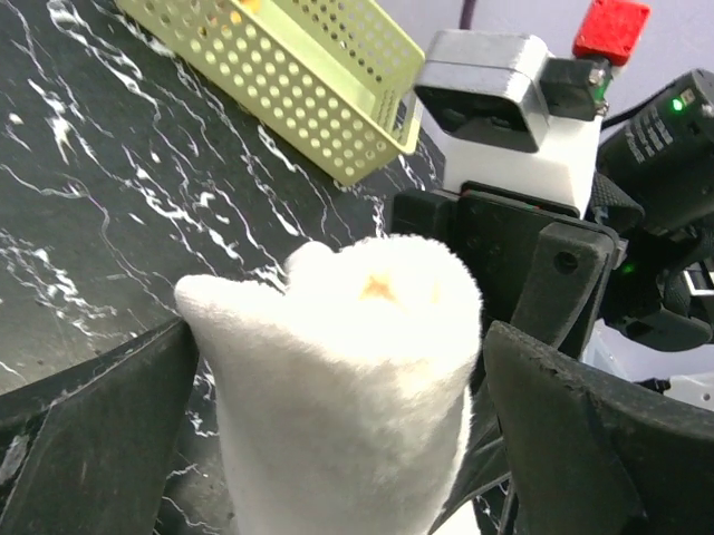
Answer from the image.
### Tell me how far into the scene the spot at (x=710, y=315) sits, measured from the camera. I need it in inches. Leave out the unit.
10.7

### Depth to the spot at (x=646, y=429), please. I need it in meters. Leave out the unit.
0.070

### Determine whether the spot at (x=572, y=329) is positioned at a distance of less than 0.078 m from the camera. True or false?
False

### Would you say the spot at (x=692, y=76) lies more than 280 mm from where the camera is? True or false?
False

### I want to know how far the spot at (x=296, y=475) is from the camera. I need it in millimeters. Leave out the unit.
126

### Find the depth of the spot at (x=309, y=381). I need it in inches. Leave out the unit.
4.4

